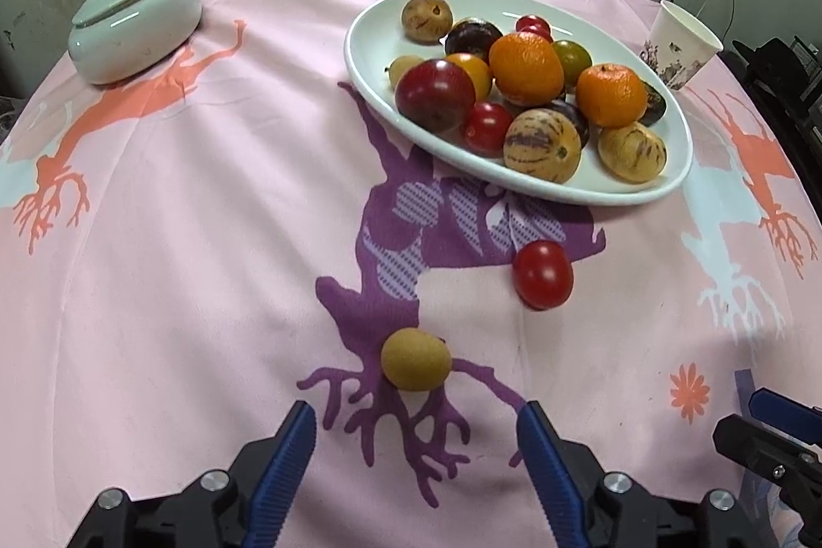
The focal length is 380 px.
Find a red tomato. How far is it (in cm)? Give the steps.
Pixel: (541, 276)
Endpoints: (531, 242), (553, 308)
Apparent size = √((553 − 531)² + (308 − 242)²) = 70 px
Real size ≈ 3.2 cm
Depth = focal length × real size ÷ apparent size = 380 × 3.2 ÷ 70 = 17.4 cm
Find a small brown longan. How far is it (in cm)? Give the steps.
Pixel: (415, 360)
Endpoints: (380, 360), (452, 360)
Apparent size = 452 − 380 = 72 px
Real size ≈ 2.9 cm
Depth = focal length × real size ÷ apparent size = 380 × 2.9 ÷ 72 = 15.3 cm
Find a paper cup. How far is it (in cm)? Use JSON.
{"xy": [677, 47], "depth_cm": 22.0}
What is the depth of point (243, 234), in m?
0.18
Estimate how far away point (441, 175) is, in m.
0.20
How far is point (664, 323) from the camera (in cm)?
18.7
